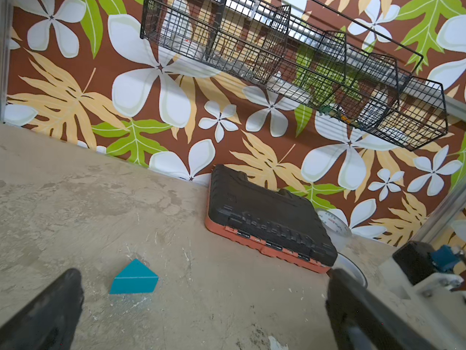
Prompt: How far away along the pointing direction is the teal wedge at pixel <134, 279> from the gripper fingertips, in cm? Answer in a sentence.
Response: Counting only the direction the gripper points, the teal wedge at pixel <134, 279> is ahead of the jaw tips by 15.3 centimetres.

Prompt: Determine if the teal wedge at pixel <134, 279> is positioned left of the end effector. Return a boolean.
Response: True

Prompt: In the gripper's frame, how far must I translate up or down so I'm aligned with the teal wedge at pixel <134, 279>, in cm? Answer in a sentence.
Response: The gripper's vertical error to the teal wedge at pixel <134, 279>, expressed in its own frame, is 20.3 centimetres down.

